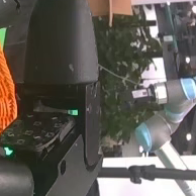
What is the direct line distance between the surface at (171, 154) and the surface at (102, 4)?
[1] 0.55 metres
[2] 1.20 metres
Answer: 2
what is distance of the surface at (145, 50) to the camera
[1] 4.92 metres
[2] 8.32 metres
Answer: 1
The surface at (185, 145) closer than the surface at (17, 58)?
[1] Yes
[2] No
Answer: 2
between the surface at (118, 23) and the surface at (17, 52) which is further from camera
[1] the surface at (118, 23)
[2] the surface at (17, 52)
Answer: 1
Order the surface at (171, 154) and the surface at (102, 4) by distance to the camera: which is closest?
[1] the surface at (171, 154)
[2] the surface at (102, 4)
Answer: 1
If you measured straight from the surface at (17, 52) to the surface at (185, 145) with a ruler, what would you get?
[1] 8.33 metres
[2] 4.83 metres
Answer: 2
